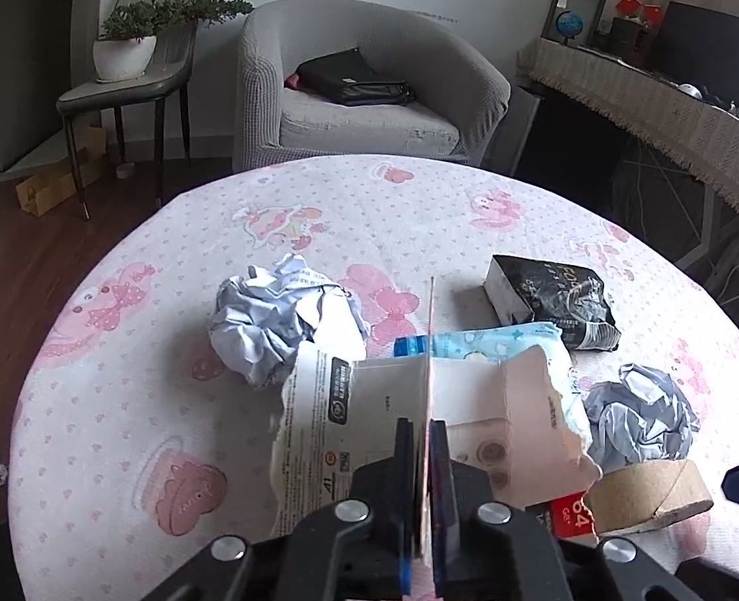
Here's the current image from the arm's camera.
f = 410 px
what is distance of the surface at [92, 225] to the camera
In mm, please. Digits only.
1106
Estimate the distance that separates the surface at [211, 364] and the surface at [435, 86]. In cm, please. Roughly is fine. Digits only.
118
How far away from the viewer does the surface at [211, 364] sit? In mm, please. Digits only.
161
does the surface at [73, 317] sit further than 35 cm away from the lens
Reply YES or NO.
NO.
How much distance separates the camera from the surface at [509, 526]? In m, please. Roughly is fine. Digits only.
0.07
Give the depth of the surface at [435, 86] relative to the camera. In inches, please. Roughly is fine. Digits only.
43
